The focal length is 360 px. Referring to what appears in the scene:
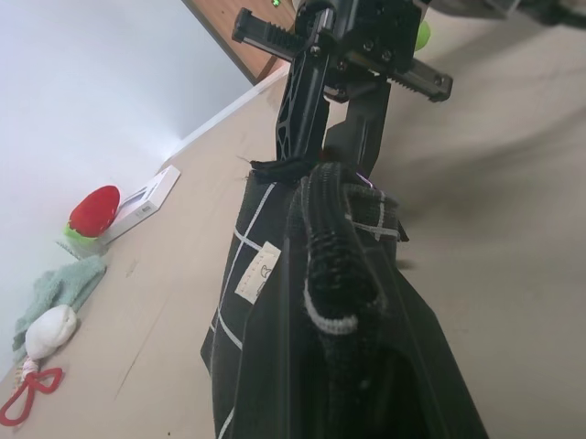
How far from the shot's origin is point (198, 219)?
40.2cm

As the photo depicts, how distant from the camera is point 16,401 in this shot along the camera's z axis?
385 mm

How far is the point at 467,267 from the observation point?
0.461 feet

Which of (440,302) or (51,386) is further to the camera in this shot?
(51,386)

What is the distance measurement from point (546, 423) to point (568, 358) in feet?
0.06

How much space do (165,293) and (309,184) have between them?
11.06 inches

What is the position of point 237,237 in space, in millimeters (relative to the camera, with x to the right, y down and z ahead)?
(-22, 7, 143)

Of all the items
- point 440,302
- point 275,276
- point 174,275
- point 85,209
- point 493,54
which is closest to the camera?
point 275,276

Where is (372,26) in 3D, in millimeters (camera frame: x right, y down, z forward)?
(31, -77, 143)

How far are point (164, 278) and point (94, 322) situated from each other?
125mm

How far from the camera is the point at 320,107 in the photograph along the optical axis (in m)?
0.15

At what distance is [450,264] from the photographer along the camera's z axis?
146 millimetres

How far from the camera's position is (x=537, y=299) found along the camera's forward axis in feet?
0.38

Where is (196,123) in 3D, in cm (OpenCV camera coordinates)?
(-24.2, -24.0, 89.9)

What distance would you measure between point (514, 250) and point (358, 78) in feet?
0.31

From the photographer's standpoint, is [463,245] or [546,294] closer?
[546,294]

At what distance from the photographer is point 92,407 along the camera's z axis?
0.27 metres

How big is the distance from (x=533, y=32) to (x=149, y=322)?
13.59 inches

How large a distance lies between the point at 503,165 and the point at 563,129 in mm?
27

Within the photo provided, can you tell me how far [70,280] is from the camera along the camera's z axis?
47.3 centimetres

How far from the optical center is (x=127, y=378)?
0.877 feet

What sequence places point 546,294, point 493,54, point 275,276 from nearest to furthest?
point 275,276 → point 546,294 → point 493,54
